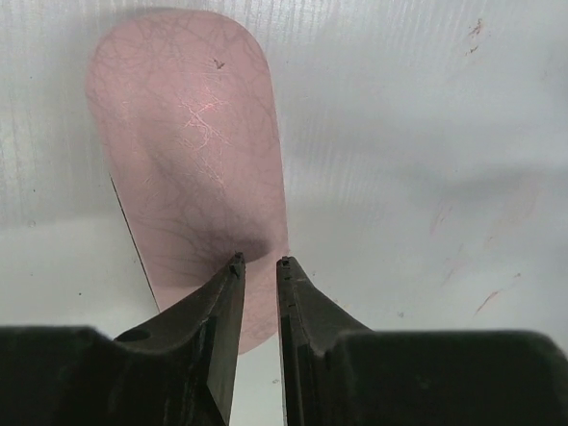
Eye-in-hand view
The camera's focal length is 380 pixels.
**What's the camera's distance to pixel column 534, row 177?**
approximately 0.264 metres

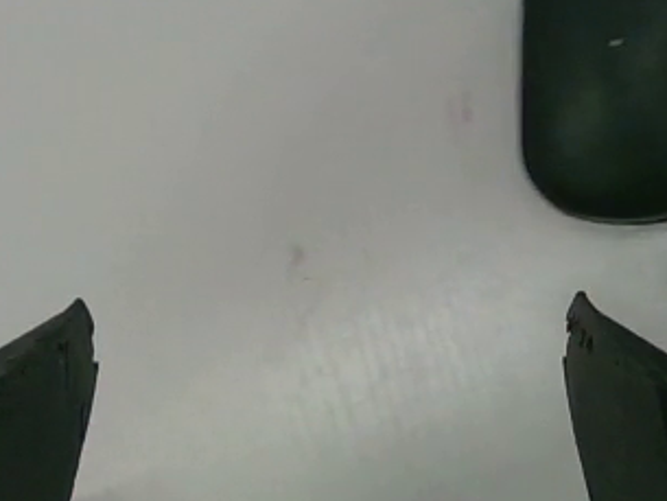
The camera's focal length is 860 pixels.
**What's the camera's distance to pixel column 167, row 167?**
approximately 0.359 metres

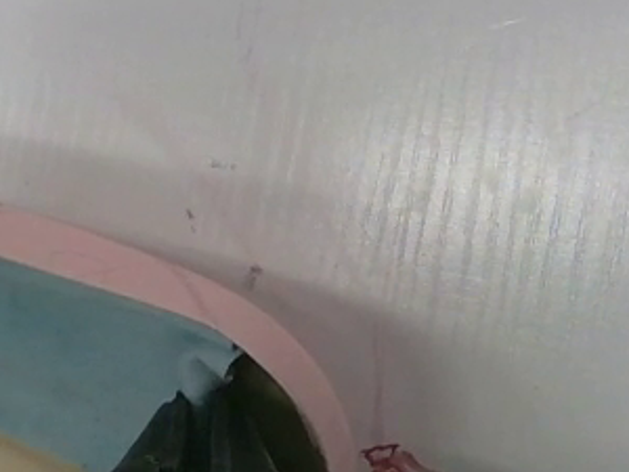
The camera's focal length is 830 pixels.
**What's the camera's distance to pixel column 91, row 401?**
approximately 0.167 metres

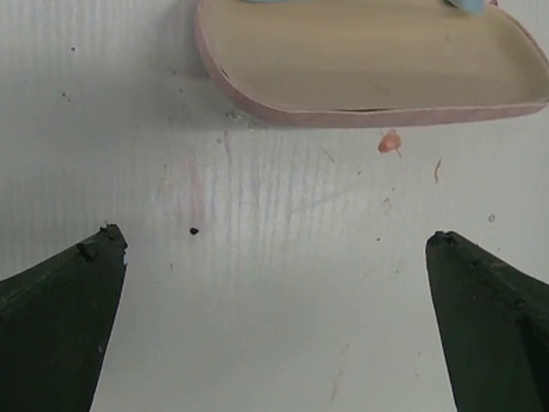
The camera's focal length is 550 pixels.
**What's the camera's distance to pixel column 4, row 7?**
approximately 0.170 metres

